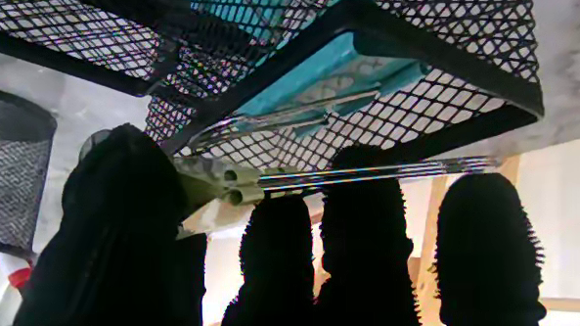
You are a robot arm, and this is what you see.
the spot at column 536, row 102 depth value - 4.3in
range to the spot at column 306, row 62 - 3.9in
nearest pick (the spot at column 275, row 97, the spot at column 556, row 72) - The spot at column 275, row 97
